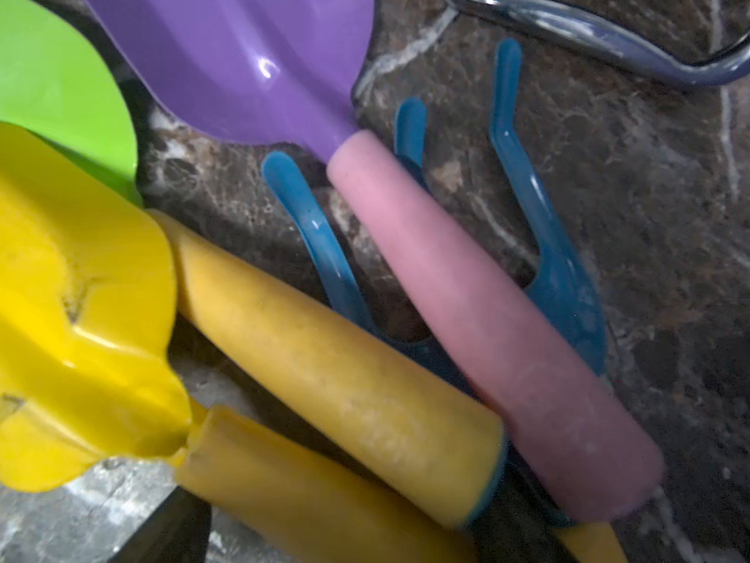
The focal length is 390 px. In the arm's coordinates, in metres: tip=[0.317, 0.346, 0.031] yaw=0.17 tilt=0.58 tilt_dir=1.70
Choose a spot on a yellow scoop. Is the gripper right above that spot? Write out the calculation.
Yellow scoop: at (1, 276)
Where the gripper would land: (339, 494)
Offset right in the picture: about -0.075 m
Offset up in the picture: about 0.046 m
Picture right, in the arm's axes = (cos(yaw), sin(yaw)) = (cos(0.17), sin(0.17)) = (0.986, 0.169)
Picture up, in the arm's axes = (-sin(yaw), cos(yaw)) = (-0.169, 0.986)
Move = offset right * picture right + offset up * picture up = -0.075 * (0.986, 0.169) + 0.046 * (-0.169, 0.986) = (-0.082, 0.033) m
New position = tip + move = (0.317, 0.346) + (-0.082, 0.033) = (0.235, 0.379) m
Distance to move = sqrt((-0.082)^2 + 0.033^2) = 0.088 m
Lined up (within 0.02 m)? 0.088 >= 0.02, so no
